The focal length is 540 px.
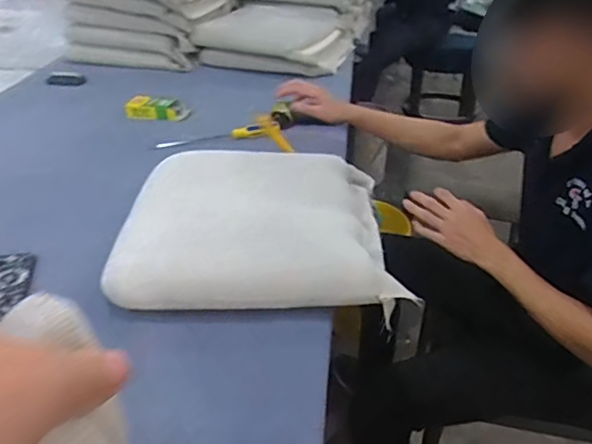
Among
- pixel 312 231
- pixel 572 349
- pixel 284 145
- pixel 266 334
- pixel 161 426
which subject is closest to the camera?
pixel 161 426

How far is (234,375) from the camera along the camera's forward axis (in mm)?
730

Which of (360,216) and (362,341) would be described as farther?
(362,341)

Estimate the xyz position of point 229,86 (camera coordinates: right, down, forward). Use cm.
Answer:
(-20.6, -42.4, 171.2)

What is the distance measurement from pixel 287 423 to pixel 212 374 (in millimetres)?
124

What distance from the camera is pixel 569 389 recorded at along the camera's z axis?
115.1 centimetres

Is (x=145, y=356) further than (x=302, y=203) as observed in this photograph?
No

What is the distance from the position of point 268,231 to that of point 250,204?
79 millimetres

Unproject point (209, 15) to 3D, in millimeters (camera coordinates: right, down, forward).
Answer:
(-317, -758, 2017)

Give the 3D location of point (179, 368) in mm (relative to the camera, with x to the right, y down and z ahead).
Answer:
(-154, 195, 731)

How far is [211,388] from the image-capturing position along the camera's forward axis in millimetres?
716

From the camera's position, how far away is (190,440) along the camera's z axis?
66.4 cm

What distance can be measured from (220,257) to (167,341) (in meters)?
0.156

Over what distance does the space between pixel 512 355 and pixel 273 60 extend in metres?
1.114

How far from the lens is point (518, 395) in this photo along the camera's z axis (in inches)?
47.66

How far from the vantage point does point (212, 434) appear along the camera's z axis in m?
0.667

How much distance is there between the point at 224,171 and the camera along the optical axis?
103.0 centimetres

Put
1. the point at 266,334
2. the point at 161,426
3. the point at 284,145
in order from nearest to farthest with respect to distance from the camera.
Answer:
1. the point at 161,426
2. the point at 266,334
3. the point at 284,145

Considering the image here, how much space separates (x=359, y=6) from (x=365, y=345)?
1.435m

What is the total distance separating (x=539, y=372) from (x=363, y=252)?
0.591 metres

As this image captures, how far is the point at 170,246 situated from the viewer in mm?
863

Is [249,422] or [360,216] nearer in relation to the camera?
[249,422]

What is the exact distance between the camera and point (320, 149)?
4.541ft
